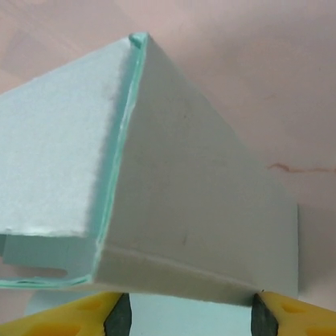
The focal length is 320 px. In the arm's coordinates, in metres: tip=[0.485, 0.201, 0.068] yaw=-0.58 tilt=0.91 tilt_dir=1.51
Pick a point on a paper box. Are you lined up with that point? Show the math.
Paper box: pixel (188, 202)
Going straight down, the gripper lands at: (254, 300)
Gap right in the picture: about 0.018 m (measured parallel to the ground, though from here the point appears left of the landing spot)
Gap up in the picture: about 0.023 m
Picture right, in the arm's axes = (cos(yaw), sin(yaw)) = (cos(-0.58), sin(-0.58)) = (0.836, -0.548)
Picture up, in the arm's axes = (-sin(yaw), cos(yaw)) = (0.548, 0.836)
Move = gap right * picture right + gap up * picture up = 0.018 * (0.836, -0.548) + 0.023 * (0.548, 0.836) = (0.028, 0.009) m
Target = tip + move = (0.485, 0.201) + (0.028, 0.009) = (0.513, 0.210) m
Distance to move = sqrt(0.028^2 + 0.009^2) = 0.029 m
Lined up (within 0.02 m)? 0.029 >= 0.02, so no
